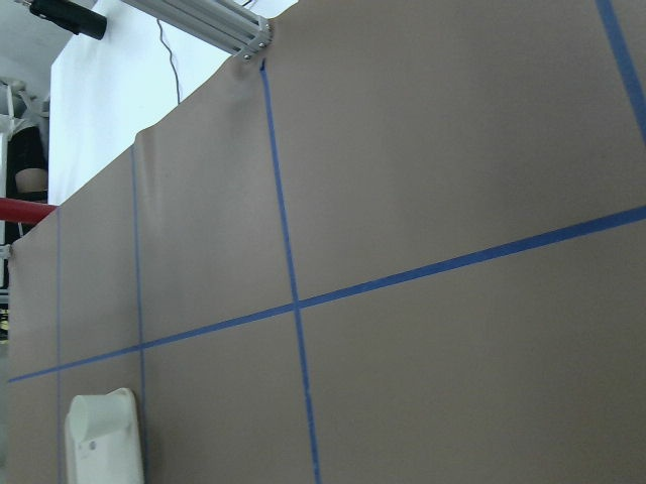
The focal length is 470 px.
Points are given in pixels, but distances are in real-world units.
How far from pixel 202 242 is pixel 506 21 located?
0.51 metres

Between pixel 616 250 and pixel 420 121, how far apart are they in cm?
22.1

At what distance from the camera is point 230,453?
63.4cm

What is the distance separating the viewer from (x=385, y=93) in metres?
0.52

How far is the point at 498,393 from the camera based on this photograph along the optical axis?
1.322ft

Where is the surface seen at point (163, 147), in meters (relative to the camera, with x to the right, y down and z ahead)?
(-0.291, -0.168, 0.843)

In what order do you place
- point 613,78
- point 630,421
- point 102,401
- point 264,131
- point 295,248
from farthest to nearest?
point 102,401 > point 264,131 > point 295,248 > point 613,78 > point 630,421

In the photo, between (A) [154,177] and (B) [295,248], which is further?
(A) [154,177]

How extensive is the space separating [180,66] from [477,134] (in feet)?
2.69

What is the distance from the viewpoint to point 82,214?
1.07 m

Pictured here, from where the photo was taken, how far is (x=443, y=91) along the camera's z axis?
1.538 feet

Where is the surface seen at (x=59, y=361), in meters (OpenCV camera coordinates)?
(-0.617, 0.282, 1.084)

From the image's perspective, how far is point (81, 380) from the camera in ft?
3.24

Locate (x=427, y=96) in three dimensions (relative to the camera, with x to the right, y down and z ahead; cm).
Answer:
(10.6, -14.9, 48.1)

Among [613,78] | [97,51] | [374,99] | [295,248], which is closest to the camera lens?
[613,78]

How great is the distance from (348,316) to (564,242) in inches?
9.25

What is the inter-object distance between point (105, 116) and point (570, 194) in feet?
4.13

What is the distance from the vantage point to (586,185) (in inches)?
14.66

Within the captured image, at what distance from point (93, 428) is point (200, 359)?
0.765ft

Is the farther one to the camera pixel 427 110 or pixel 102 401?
pixel 102 401

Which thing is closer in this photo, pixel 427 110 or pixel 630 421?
pixel 630 421

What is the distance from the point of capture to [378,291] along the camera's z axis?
1.632 ft

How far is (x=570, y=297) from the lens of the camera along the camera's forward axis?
1.221 ft
